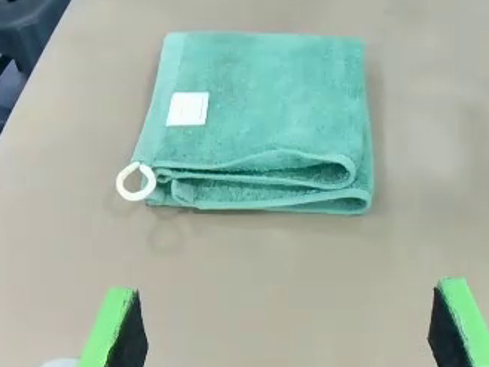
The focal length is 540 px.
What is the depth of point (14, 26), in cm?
119.3
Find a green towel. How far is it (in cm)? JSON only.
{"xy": [257, 122], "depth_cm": 43.4}
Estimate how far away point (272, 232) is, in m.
0.388
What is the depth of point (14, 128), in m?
0.431
